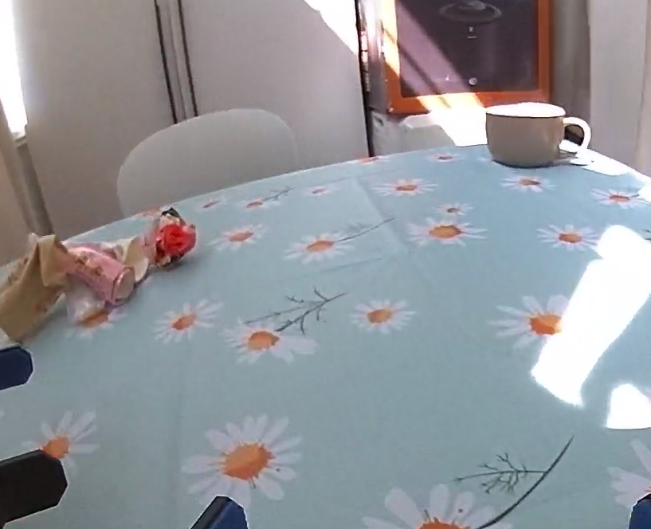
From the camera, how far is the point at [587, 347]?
23.9 centimeters
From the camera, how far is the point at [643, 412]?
18.8 centimeters
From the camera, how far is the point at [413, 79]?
111.2 centimeters
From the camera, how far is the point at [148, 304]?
38.7 centimeters
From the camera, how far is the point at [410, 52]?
108.3 centimeters
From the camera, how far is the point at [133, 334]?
35.1 centimeters
